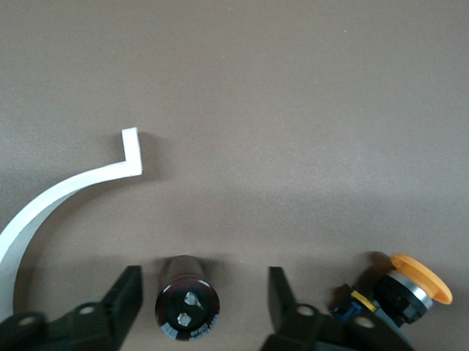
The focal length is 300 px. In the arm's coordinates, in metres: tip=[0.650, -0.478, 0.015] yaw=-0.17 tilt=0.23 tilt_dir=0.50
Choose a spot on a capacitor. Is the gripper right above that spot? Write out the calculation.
Capacitor: pixel (188, 305)
Spot straight below the gripper: (204, 290)
Gap right in the image ≈ -0.010 m
Gap up in the image ≈ 0.003 m
Image right, in the arm's axes = (cos(yaw), sin(yaw)) = (cos(-0.17), sin(-0.17)) = (0.986, -0.169)
Image up, in the arm's axes = (-sin(yaw), cos(yaw)) = (0.169, 0.986)
Move = gap right * image right + gap up * image up = -0.010 * (0.986, -0.169) + 0.003 * (0.169, 0.986) = (-0.009, 0.005) m
Target = tip + move = (0.650, -0.478) + (-0.009, 0.005) = (0.641, -0.473) m
Length of the move = sqrt((-0.009)^2 + 0.005^2) = 0.010 m
Lined up (within 0.02 m)? 0.010 < 0.02, so yes
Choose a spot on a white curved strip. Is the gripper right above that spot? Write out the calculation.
White curved strip: pixel (43, 212)
Spot straight below the gripper: (204, 290)
Gap right in the image ≈ -0.081 m
Gap up in the image ≈ 0.045 m
Image right, in the arm's axes = (cos(yaw), sin(yaw)) = (cos(-0.17), sin(-0.17)) = (0.986, -0.169)
Image up, in the arm's axes = (-sin(yaw), cos(yaw)) = (0.169, 0.986)
Move = gap right * image right + gap up * image up = -0.081 * (0.986, -0.169) + 0.045 * (0.169, 0.986) = (-0.072, 0.058) m
Target = tip + move = (0.650, -0.478) + (-0.072, 0.058) = (0.578, -0.420) m
Length of the move = sqrt((-0.072)^2 + 0.058^2) = 0.092 m
Lined up (within 0.02 m)? 0.092 >= 0.02, so no
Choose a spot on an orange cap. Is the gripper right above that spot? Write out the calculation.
Orange cap: pixel (422, 277)
Spot straight below the gripper: (204, 290)
Gap right in the image ≈ 0.137 m
Gap up in the image ≈ -0.003 m
Image right, in the arm's axes = (cos(yaw), sin(yaw)) = (cos(-0.17), sin(-0.17)) = (0.986, -0.169)
Image up, in the arm's axes = (-sin(yaw), cos(yaw)) = (0.169, 0.986)
Move = gap right * image right + gap up * image up = 0.137 * (0.986, -0.169) + (-0.003) * (0.169, 0.986) = (0.135, -0.026) m
Target = tip + move = (0.650, -0.478) + (0.135, -0.026) = (0.785, -0.504) m
Length of the move = sqrt(0.135^2 + (-0.026)^2) = 0.137 m
Lined up (within 0.02 m)? 0.137 >= 0.02, so no
